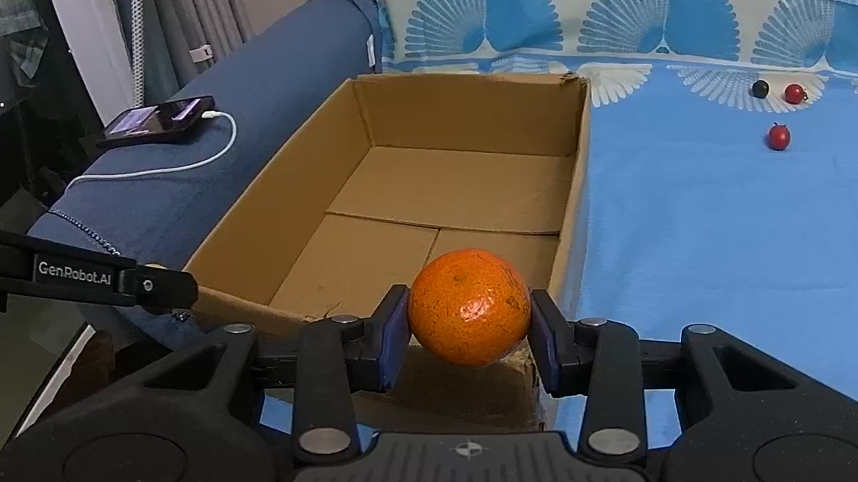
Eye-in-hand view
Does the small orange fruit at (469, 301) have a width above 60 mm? no
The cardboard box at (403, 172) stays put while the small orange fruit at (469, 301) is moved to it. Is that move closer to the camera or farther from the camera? farther
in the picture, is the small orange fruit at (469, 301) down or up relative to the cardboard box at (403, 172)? down
